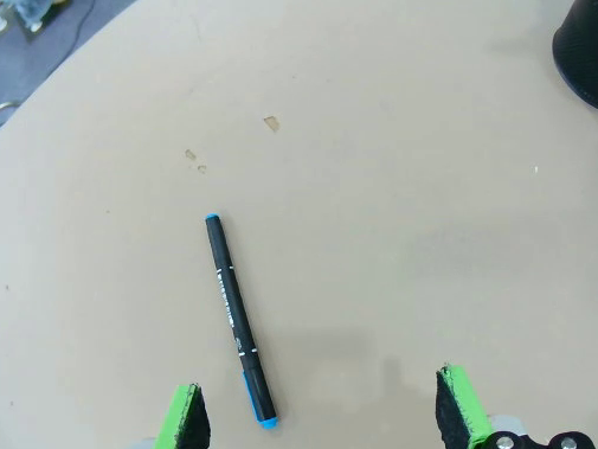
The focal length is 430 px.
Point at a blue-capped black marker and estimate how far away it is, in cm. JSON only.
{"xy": [239, 316], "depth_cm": 24.4}
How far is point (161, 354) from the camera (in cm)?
25.9
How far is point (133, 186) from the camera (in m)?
0.275
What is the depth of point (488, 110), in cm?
24.1
